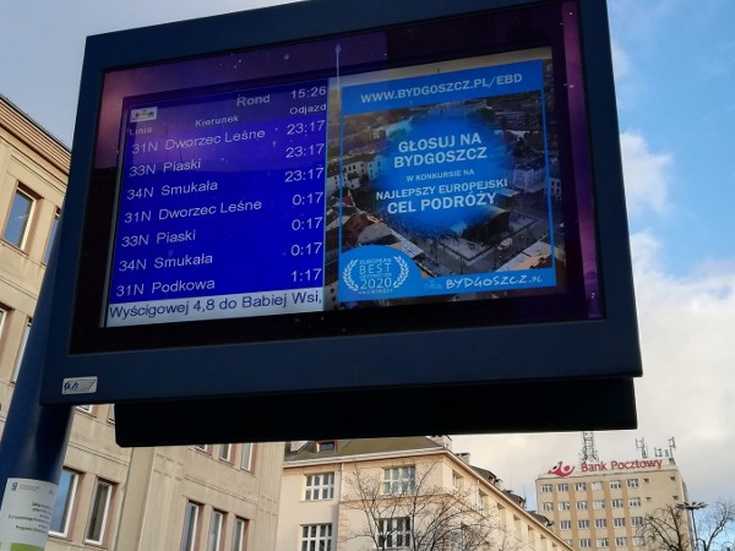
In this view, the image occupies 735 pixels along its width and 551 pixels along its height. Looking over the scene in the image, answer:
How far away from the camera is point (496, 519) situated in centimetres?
6198

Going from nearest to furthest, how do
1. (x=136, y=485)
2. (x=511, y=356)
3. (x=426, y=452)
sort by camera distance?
(x=511, y=356), (x=136, y=485), (x=426, y=452)

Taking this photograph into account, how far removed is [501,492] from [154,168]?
62992 millimetres

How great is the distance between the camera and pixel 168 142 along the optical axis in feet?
19.6

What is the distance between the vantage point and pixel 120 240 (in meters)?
5.78

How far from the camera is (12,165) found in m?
23.2

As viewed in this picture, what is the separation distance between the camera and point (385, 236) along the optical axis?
520 cm

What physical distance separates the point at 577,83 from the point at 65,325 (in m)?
3.67

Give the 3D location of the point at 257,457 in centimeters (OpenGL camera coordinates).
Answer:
(-427, -711, -3275)

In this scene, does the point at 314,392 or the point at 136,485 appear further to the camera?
the point at 136,485

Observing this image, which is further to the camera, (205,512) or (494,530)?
(494,530)

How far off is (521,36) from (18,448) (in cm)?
440

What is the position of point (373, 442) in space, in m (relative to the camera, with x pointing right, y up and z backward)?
(0.40, -11.60, -57.94)

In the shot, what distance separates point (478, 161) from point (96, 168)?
9.03 feet

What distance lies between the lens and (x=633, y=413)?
16.3ft

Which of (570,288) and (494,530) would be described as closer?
(570,288)

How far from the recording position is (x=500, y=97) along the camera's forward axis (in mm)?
5384

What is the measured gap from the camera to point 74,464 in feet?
78.4

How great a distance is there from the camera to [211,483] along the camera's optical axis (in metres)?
29.5

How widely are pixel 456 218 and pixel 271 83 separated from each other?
1755 millimetres

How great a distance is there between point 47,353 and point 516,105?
3444mm

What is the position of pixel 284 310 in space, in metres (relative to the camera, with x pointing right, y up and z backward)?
(-0.51, -0.22, -5.21)

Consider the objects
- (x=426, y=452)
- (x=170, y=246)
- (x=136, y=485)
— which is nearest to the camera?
(x=170, y=246)
